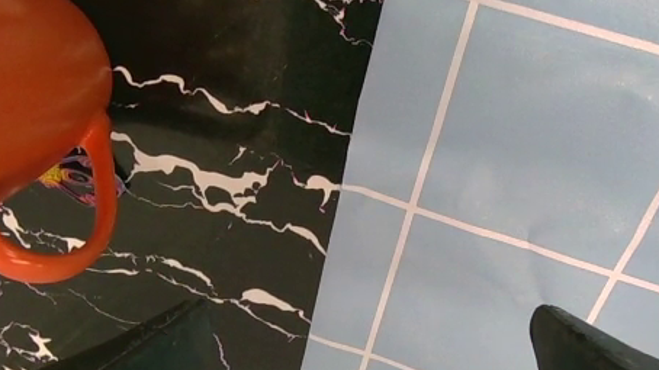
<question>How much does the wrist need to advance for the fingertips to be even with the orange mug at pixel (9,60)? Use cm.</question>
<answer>7.7 cm</answer>
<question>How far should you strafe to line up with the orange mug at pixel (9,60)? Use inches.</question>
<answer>4.6 in to the left</answer>
